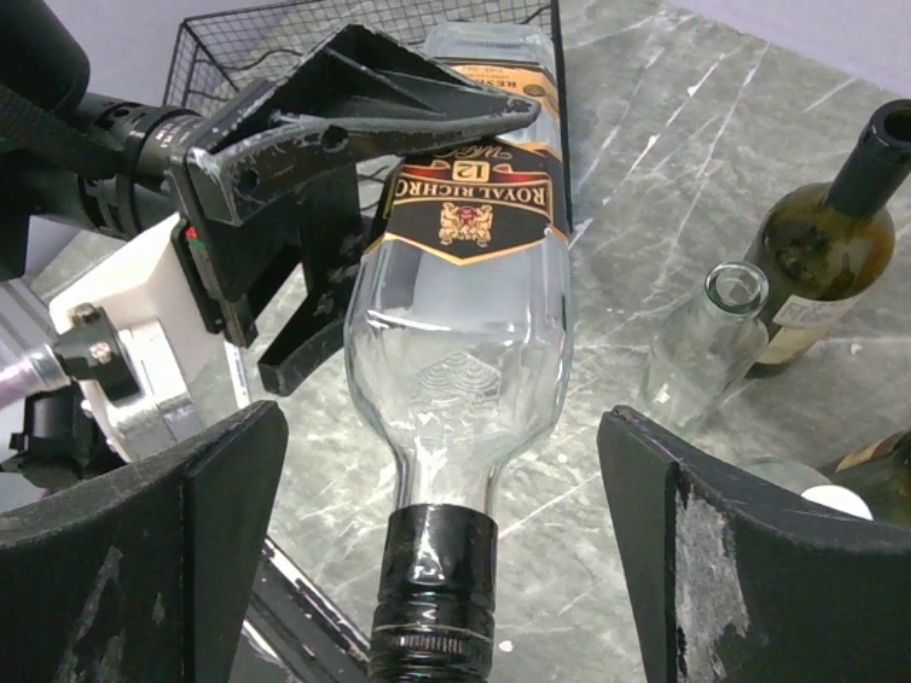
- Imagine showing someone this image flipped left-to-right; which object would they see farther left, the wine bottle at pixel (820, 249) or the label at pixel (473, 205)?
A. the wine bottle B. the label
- A
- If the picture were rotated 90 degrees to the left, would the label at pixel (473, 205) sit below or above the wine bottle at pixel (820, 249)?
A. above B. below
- B
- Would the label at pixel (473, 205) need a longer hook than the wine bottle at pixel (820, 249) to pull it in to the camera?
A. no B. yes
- A
